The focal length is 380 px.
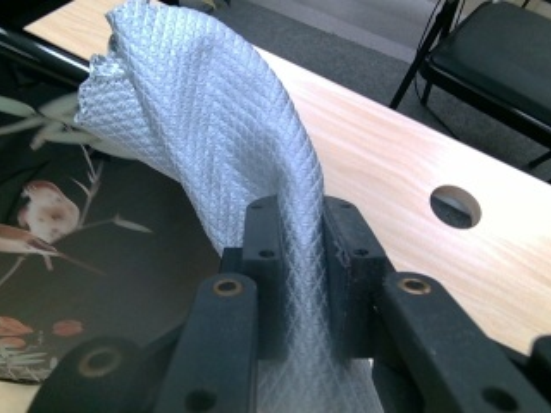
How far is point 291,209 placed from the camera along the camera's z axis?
0.312 feet

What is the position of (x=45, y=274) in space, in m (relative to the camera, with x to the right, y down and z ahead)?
(-0.103, 0.030, 0.163)

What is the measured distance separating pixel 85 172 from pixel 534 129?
0.987m

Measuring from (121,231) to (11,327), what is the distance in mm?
103

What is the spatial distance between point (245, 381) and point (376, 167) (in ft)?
1.182

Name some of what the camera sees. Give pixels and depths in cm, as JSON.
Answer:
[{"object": "cloth", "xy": [210, 129], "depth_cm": 10.8}, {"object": "tray", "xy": [30, 250], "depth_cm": 15.0}]

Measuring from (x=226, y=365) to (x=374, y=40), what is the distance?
1.844 meters

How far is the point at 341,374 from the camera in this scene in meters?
0.082

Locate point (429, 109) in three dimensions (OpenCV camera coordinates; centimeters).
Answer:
(58.6, -37.1, 143.8)

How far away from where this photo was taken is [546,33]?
39.14 inches

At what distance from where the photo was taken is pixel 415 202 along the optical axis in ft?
1.205

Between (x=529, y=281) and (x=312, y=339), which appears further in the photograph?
(x=529, y=281)

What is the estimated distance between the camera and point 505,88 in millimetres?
865

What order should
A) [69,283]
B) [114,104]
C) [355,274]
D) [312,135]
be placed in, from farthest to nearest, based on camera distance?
[312,135]
[69,283]
[114,104]
[355,274]

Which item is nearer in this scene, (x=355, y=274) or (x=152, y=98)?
(x=355, y=274)

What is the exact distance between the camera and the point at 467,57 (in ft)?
3.005

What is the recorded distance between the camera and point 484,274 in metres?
0.332

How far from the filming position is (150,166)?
11.2 centimetres
